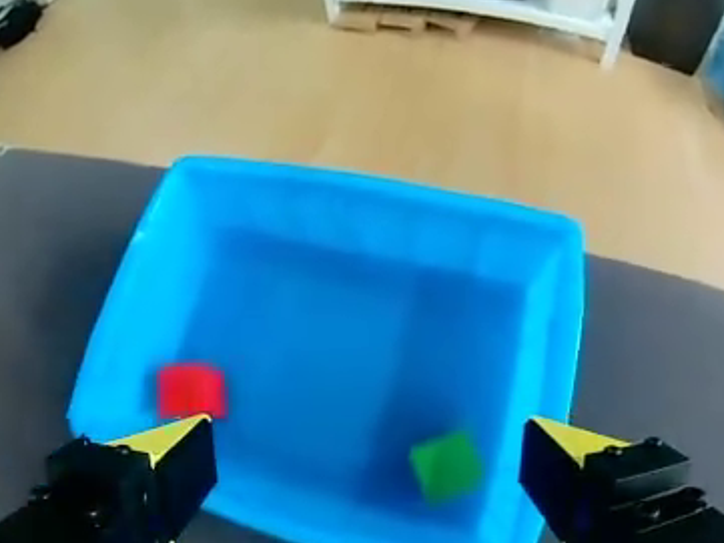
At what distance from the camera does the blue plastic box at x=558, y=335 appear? Approximately 0.173m
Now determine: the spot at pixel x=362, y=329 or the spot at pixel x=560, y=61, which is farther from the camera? The spot at pixel x=560, y=61
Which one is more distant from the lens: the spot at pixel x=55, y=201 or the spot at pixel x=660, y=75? The spot at pixel x=660, y=75
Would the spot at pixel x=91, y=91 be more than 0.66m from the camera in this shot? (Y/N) Y
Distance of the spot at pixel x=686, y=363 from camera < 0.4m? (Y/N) Y
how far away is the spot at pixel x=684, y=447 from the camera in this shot Approximately 0.190m
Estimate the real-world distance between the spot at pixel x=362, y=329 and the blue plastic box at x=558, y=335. Approximately 0.115m
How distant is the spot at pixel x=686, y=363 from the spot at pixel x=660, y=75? Approximately 1.656m
